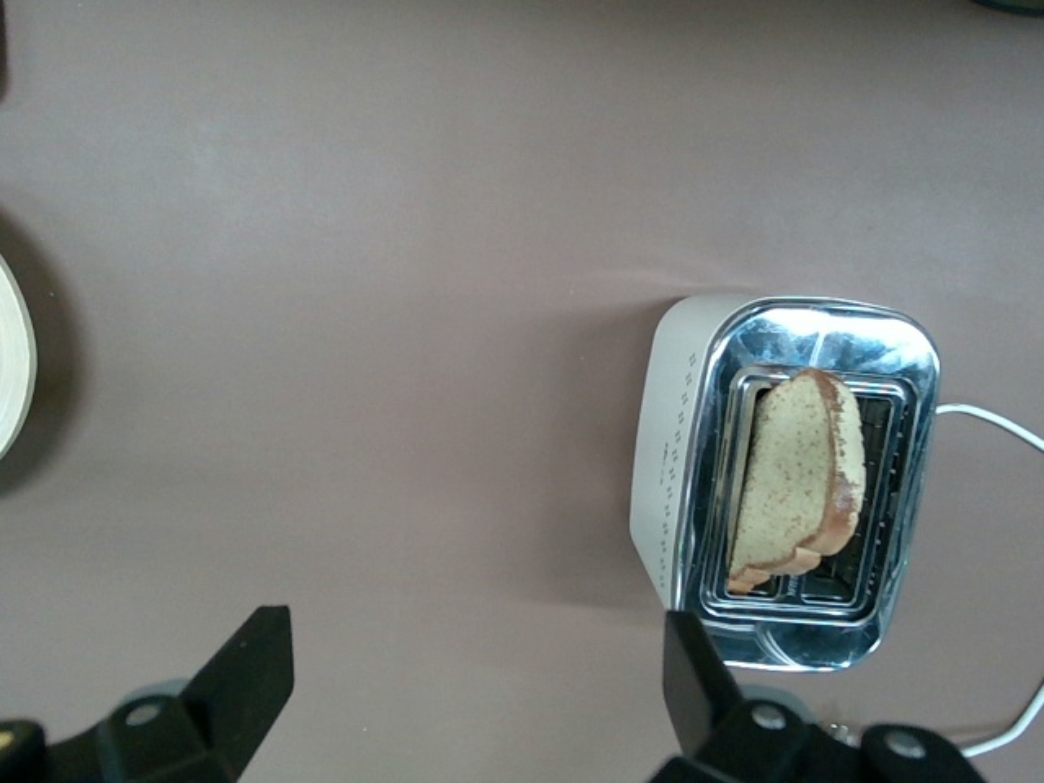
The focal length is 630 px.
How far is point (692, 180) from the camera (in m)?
0.540
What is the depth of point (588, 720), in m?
0.624
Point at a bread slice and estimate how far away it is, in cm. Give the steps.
Pixel: (806, 473)
Edge pixels: (787, 574), (824, 372)
Size in pixels = √((824 − 787)² + (574 − 372)²) = 205 px
Real size ≈ 11.3 cm
Depth = focal length × real size / size in pixels = 630 × 11.3 / 205 = 34.7 cm
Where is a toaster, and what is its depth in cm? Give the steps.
Pixel: (723, 346)
Edge pixels: (745, 667), (807, 296)
Size in pixels = √((807 − 745)² + (667 − 296)²) = 376 px
Real size ≈ 24.4 cm
Depth = focal length × real size / size in pixels = 630 × 24.4 / 376 = 40.9 cm
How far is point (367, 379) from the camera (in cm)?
56.1
